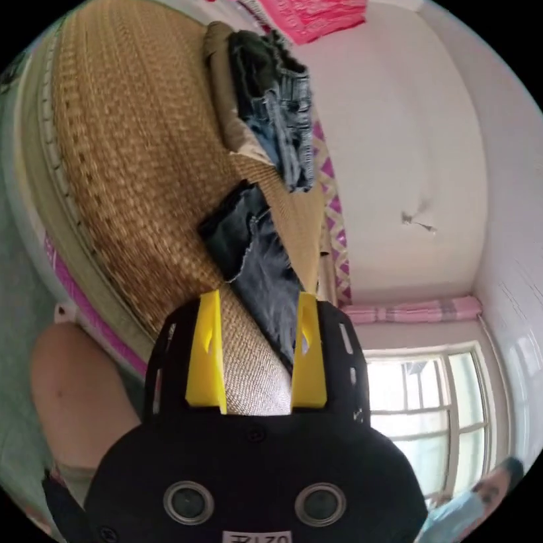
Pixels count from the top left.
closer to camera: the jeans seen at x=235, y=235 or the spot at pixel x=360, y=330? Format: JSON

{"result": "jeans seen at x=235, y=235"}

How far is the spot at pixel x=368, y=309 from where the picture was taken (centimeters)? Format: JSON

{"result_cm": 259.6}

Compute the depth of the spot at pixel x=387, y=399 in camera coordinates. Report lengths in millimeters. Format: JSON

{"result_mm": 1795}

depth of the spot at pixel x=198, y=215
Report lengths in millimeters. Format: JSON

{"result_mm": 214}

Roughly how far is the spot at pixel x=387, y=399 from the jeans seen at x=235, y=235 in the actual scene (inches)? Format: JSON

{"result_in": 109.4}

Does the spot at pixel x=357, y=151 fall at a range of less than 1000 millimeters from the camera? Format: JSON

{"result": false}

